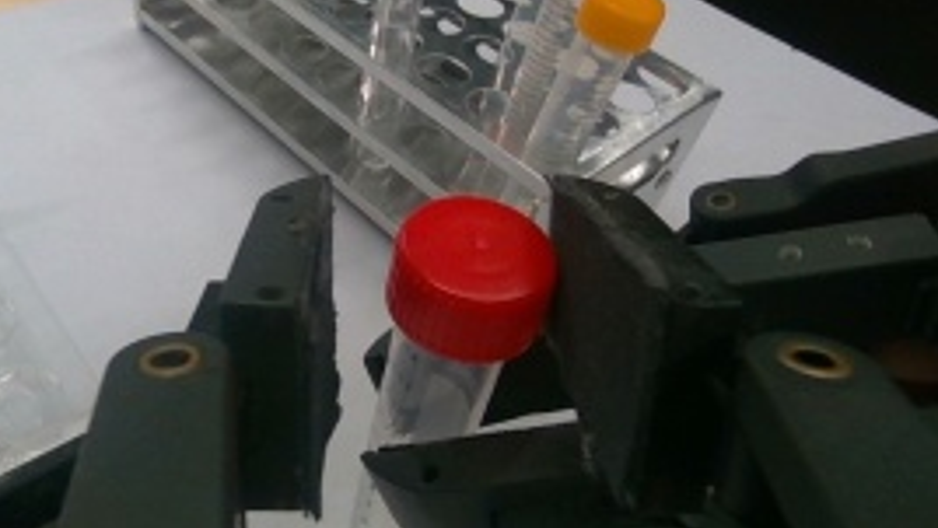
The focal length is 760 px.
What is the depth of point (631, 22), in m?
0.19
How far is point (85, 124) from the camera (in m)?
0.32
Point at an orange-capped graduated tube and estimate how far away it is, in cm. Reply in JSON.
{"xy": [617, 22], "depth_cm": 19.1}
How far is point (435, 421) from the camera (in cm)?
11.0
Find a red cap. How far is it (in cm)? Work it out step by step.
Position in the image: (470, 288)
Edge pixels: (455, 357), (487, 199)
Apparent size = √((487 − 455)² + (357 − 199)²) = 161 px
True size ≈ 2.1 cm
Distance = focal length × true size / apparent size = 760 × 2.1 / 161 = 9.9 cm
